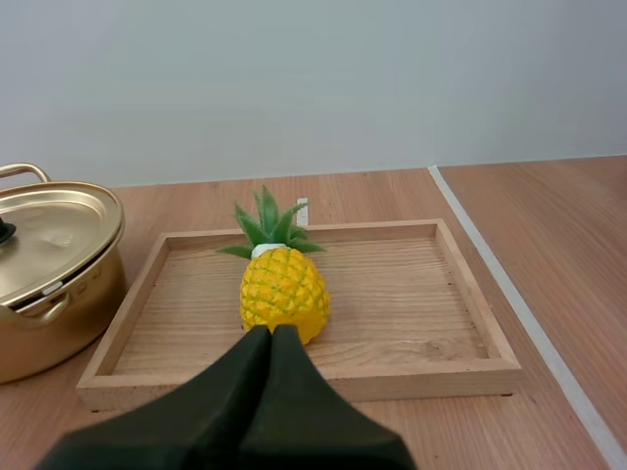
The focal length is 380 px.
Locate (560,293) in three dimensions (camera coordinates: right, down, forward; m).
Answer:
(0.190, 0.042, 0.292)

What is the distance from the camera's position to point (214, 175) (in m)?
0.481

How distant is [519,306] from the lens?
28.3 centimetres

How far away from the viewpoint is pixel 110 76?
40.8 cm

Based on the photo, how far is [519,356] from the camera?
0.249 meters

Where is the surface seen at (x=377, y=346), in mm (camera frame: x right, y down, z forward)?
(41, 72, 253)

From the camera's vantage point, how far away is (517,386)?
23.2 cm

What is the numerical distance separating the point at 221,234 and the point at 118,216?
89 mm

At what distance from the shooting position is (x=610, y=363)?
0.787ft

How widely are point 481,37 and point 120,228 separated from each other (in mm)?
395

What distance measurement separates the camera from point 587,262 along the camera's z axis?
0.318m

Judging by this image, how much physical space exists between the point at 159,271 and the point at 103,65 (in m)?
0.244

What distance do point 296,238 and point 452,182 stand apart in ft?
0.787

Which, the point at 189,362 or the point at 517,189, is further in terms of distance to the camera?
the point at 517,189

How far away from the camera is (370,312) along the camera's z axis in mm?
277

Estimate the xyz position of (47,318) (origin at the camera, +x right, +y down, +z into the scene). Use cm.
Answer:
(-16.2, 4.8, 22.7)

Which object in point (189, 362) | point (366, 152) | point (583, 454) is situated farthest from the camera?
point (366, 152)

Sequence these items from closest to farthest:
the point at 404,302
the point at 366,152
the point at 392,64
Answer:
the point at 404,302, the point at 392,64, the point at 366,152

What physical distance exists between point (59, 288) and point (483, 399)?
26.4 centimetres

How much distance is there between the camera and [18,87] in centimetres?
41.2

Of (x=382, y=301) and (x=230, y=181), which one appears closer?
(x=382, y=301)

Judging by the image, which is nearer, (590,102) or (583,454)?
(583,454)

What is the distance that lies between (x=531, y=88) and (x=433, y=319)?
320 millimetres
